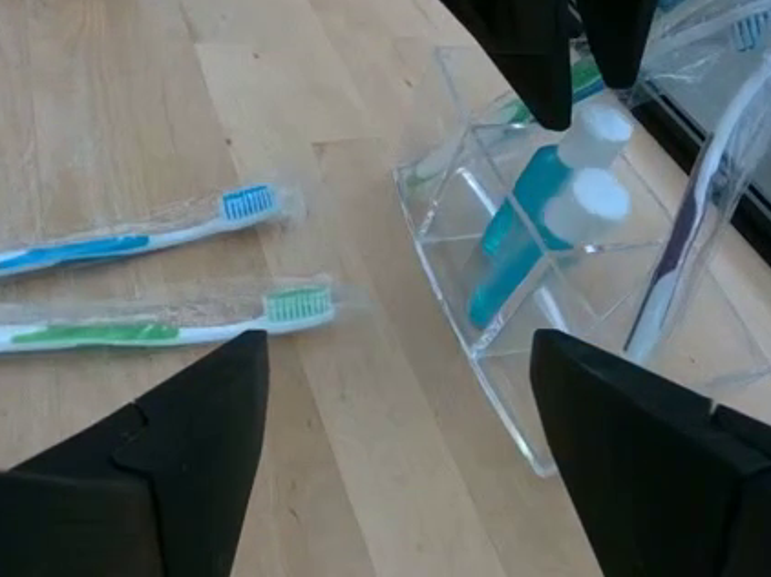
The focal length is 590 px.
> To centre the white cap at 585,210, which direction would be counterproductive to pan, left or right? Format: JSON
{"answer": "left"}
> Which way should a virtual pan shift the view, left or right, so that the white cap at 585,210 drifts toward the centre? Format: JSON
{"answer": "right"}
